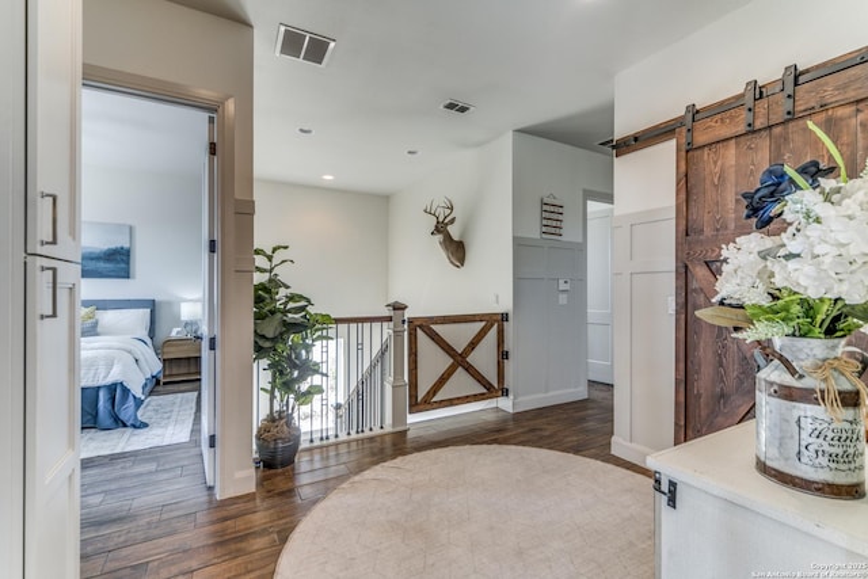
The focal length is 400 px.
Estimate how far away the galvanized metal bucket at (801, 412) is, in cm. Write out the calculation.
Endpoints: (812, 338), (813, 494)
Actual span ≈ 28.8 cm
Span in pixels = √((813 − 812)² + (494 − 338)²) = 156 px
Distance from the camera = focal length × actual span ÷ span in pixels = 400 × 28.8 ÷ 156 = 73.8 cm
